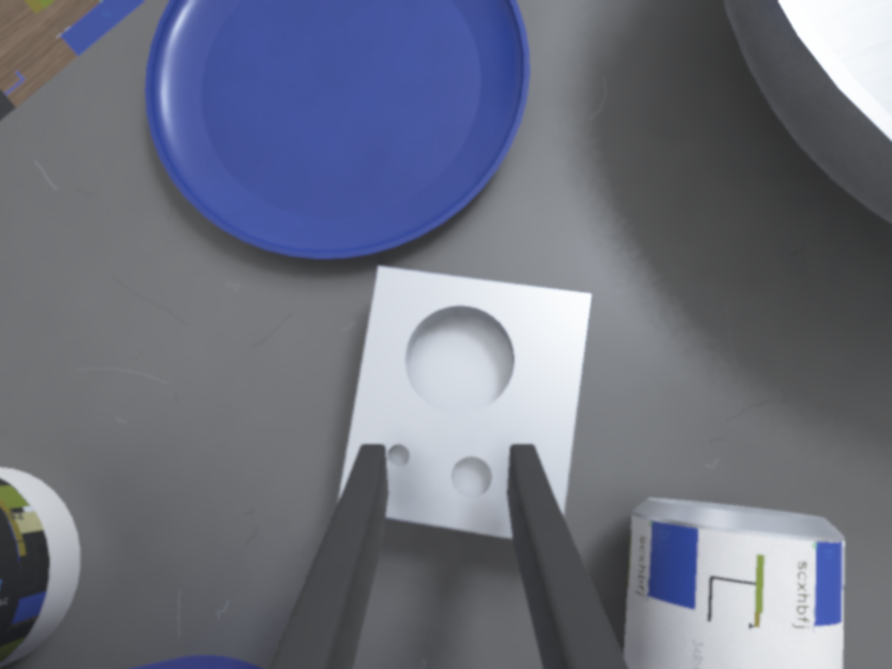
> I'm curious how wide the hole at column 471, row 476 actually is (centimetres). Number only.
1.2
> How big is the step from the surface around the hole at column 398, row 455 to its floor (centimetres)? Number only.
0.5
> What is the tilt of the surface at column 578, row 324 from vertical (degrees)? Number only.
90
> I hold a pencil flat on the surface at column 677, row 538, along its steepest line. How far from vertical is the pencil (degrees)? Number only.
41
